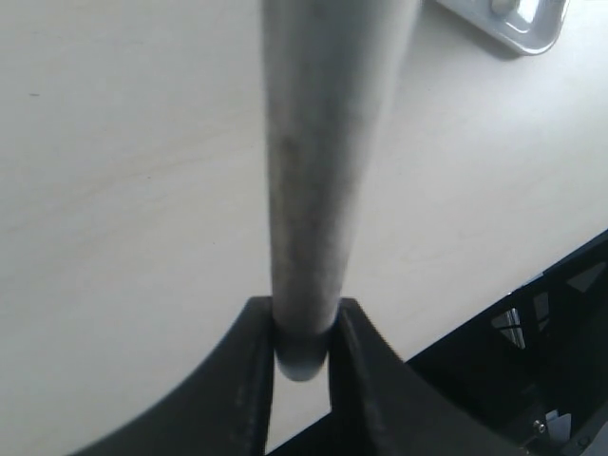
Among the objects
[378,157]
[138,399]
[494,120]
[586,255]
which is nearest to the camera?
[138,399]

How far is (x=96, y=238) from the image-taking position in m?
0.252

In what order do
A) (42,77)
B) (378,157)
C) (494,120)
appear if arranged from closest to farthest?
(42,77), (378,157), (494,120)

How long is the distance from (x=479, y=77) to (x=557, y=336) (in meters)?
0.316

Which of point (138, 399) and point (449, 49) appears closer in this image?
point (138, 399)

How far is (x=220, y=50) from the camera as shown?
0.270m

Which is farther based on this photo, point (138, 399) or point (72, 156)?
point (138, 399)

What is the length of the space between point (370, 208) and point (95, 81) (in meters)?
0.183

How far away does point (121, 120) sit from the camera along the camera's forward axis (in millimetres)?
252

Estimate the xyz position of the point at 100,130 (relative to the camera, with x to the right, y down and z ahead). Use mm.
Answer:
(-107, -40, 248)

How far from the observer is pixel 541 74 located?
37.0 cm

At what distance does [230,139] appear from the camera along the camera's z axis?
0.276 m

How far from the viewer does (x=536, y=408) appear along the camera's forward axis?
14.48 inches

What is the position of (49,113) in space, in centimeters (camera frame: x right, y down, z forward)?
(-12.7, -4.7, 23.9)

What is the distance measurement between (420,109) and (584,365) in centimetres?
34.4

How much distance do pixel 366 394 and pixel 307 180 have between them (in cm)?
3.6

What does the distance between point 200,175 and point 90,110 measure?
66 millimetres

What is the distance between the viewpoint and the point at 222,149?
275 millimetres

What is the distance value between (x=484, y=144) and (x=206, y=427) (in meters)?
0.336

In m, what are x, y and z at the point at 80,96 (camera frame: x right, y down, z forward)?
(-0.114, -0.057, 0.243)

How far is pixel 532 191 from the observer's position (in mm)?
379

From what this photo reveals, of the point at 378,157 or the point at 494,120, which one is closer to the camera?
the point at 378,157

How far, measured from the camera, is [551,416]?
1.703 ft
